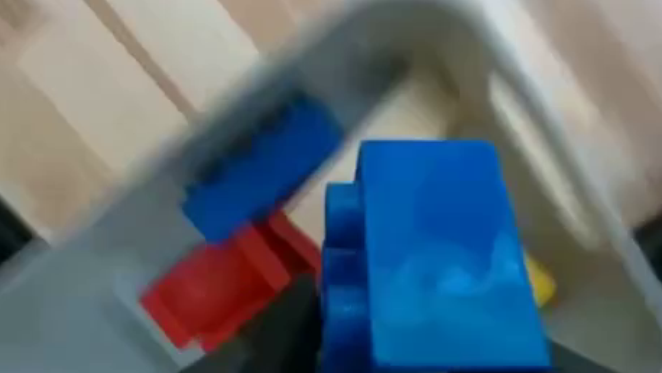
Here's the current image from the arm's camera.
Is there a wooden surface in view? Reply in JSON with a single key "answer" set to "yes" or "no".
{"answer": "yes"}
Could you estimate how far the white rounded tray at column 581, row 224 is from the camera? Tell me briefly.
Approximately 20.0 cm.
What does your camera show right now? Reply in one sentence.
A blue toy brick is close to my camera above a pale tray holding blurry blue, red and yellow pieces, with a wooden surface beneath.
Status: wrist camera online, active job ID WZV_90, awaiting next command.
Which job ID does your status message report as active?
Job ID WZV_90
